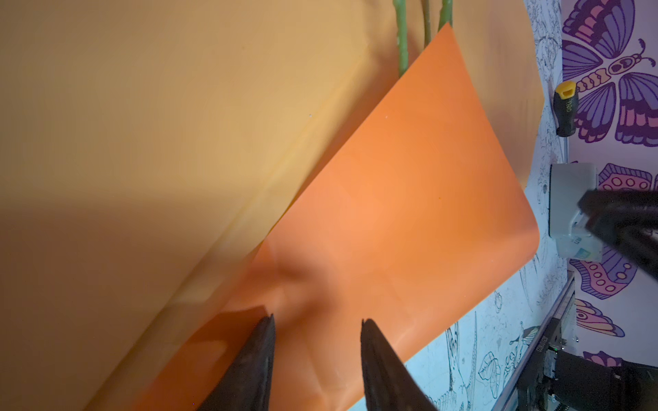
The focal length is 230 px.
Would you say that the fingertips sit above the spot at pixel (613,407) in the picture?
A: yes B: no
A: yes
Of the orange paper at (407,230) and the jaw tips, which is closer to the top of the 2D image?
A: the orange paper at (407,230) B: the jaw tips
A: the orange paper at (407,230)
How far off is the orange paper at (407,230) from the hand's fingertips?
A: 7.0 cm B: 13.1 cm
A: 7.0 cm
